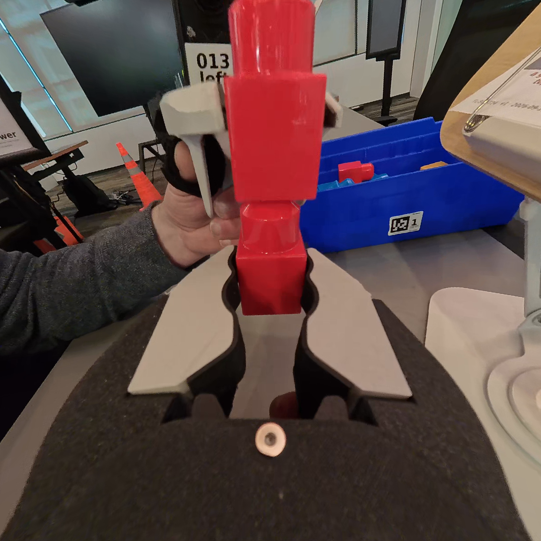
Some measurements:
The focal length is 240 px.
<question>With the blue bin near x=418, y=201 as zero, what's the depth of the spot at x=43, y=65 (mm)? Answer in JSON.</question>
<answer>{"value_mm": 3550}</answer>
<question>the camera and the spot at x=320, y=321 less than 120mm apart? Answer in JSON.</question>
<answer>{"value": true}</answer>
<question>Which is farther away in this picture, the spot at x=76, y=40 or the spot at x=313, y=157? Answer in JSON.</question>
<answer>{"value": "spot at x=76, y=40"}</answer>
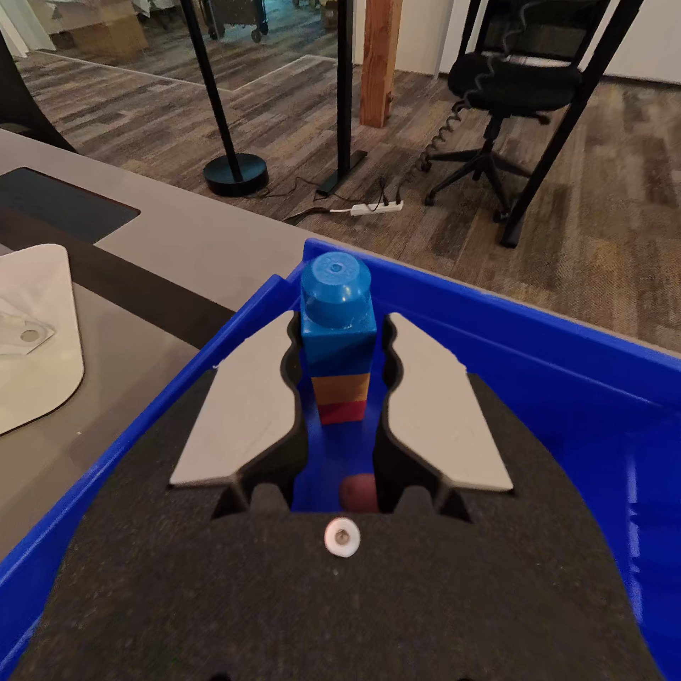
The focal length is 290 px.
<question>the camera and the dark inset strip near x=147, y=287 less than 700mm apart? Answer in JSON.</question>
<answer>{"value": true}</answer>
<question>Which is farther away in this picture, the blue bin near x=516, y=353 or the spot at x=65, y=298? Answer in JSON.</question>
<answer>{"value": "spot at x=65, y=298"}</answer>
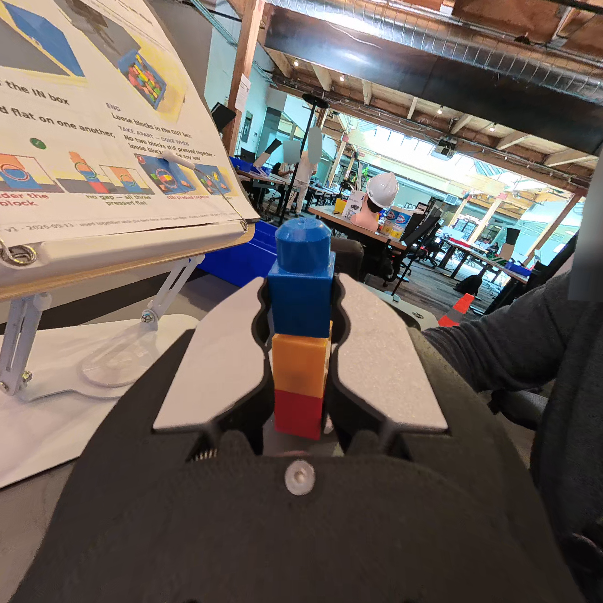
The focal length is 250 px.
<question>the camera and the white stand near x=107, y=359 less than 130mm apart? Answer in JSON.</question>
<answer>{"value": false}</answer>
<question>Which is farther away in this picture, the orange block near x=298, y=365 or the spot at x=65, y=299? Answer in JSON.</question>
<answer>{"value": "spot at x=65, y=299"}</answer>
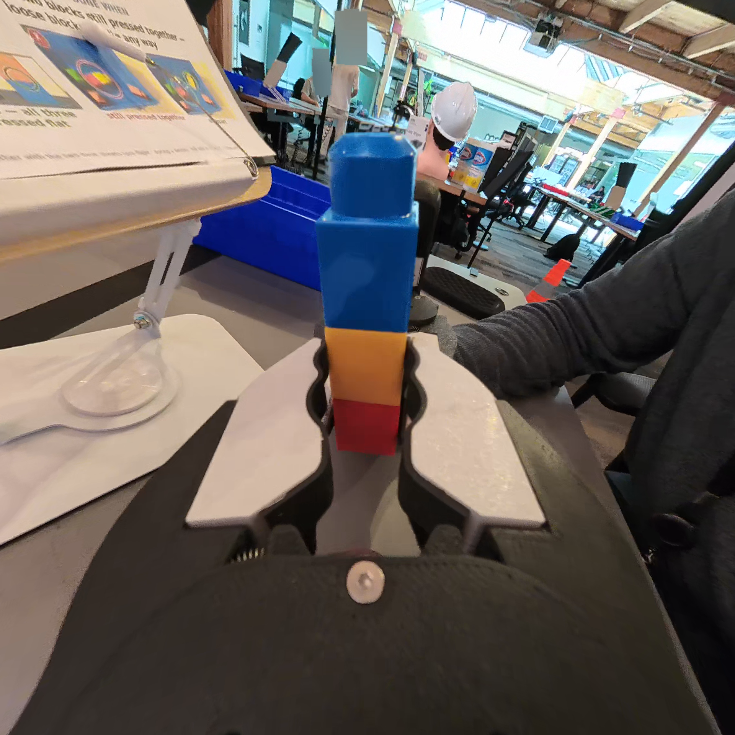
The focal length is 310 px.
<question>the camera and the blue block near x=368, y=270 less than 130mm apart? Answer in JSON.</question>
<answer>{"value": true}</answer>
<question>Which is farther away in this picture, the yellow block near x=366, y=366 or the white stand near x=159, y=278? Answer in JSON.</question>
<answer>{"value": "white stand"}</answer>
